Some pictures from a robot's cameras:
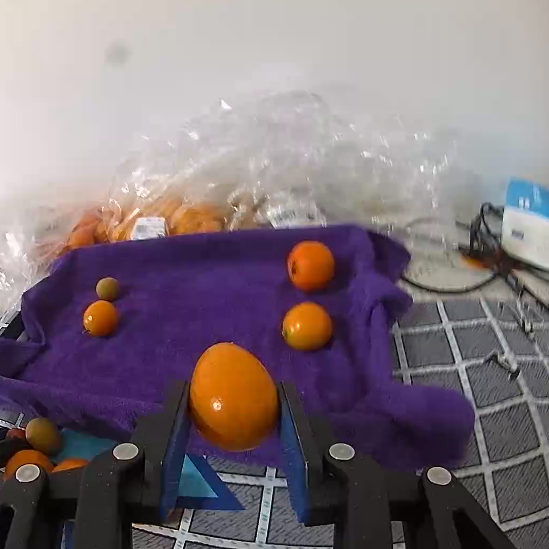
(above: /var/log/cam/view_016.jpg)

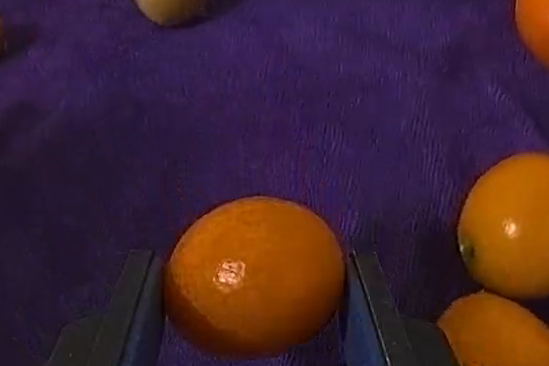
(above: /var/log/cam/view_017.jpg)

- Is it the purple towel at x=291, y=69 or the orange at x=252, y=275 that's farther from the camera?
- the purple towel
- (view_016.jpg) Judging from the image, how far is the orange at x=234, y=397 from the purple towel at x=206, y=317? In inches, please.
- 7.0 inches
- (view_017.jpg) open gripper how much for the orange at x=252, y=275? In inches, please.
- 1.3 inches
